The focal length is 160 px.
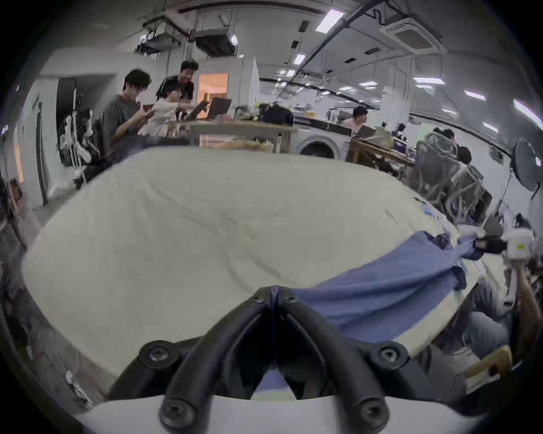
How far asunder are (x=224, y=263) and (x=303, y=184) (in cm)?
42.9

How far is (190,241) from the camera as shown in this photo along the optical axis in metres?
0.272

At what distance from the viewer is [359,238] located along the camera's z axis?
0.354 metres

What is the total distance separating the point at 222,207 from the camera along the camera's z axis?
0.379m

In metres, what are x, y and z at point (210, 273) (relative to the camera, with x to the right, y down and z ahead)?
(-0.094, 0.086, 0.228)

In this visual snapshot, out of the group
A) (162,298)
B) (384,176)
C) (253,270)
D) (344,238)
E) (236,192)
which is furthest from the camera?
(384,176)

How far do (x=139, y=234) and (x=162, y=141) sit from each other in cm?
131.7

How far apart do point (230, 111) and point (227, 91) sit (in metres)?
4.790

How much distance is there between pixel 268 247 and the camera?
0.294 m

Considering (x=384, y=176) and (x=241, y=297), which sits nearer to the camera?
(x=241, y=297)

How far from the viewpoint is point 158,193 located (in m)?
0.387

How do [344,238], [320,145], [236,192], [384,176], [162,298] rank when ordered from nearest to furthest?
1. [162,298]
2. [344,238]
3. [236,192]
4. [384,176]
5. [320,145]

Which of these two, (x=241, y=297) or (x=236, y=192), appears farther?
(x=236, y=192)

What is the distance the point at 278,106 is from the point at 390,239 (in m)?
1.289

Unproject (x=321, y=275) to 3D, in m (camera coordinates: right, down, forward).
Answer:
(0.084, 0.099, 0.255)

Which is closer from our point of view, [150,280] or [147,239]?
[150,280]

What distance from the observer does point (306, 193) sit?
51.4 cm

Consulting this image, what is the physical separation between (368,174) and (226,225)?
1.018m

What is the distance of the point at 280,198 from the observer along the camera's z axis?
46.0 centimetres

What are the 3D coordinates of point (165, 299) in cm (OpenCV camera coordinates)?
(-14.9, 11.5, 17.4)

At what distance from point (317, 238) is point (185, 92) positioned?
88.64 inches

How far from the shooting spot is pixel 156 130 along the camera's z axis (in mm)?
1199

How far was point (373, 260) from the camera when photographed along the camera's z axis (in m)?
0.298
